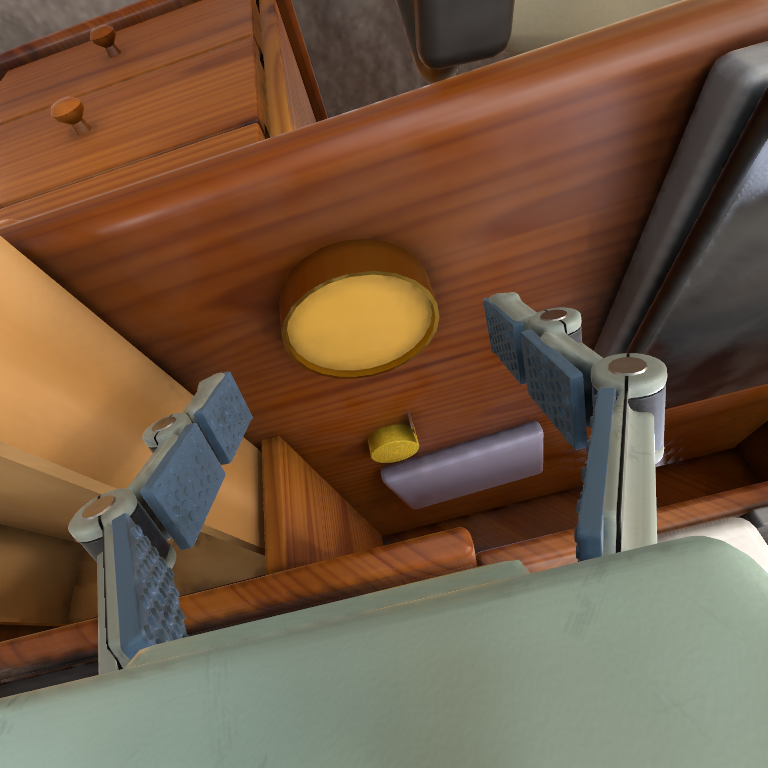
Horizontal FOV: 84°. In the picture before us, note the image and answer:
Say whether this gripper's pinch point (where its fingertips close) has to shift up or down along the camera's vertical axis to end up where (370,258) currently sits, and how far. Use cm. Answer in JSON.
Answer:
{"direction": "up", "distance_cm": 5.1}

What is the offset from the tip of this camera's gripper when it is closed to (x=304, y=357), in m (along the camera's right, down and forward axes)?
(-0.034, -0.010, 0.058)

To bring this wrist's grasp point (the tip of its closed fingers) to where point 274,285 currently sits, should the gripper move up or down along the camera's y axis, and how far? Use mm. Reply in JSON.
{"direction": "up", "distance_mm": 44}

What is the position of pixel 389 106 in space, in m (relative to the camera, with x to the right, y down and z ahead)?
(0.002, -0.106, 0.162)

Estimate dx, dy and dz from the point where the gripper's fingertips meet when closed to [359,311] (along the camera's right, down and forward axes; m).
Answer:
(-0.003, -0.031, 0.036)

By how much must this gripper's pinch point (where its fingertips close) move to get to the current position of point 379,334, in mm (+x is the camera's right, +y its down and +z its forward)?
(6, -22, 54)

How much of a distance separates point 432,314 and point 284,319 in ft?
0.248

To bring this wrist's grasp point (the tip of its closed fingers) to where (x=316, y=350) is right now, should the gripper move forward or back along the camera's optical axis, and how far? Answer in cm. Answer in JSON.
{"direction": "forward", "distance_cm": 5.5}

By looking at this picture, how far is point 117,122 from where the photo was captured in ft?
1.318

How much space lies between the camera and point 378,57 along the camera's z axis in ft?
2.397

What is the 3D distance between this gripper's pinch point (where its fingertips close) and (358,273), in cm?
4.4

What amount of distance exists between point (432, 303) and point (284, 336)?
0.074 metres

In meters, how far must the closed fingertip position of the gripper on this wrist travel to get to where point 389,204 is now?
0.074

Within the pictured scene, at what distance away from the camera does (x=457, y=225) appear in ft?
0.648

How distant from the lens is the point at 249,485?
0.982 feet

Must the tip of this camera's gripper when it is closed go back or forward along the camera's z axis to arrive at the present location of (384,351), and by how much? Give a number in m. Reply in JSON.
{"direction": "forward", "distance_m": 0.067}

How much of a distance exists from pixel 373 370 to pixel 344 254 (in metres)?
0.078

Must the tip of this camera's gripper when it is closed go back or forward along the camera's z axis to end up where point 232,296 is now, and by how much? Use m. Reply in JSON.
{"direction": "forward", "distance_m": 0.037}

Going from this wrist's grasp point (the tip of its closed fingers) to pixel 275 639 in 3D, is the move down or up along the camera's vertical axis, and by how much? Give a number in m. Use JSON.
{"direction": "down", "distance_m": 0.032}

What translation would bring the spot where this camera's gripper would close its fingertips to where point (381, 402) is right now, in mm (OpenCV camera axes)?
(7, 19, 147)
